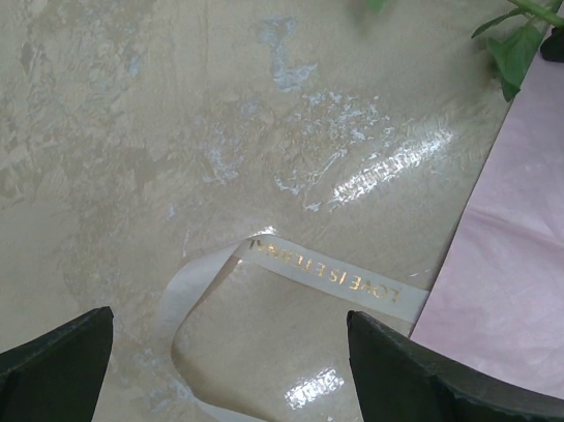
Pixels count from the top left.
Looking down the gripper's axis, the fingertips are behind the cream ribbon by four inches.
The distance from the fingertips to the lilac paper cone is eight inches.
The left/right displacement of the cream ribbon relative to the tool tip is three inches right.
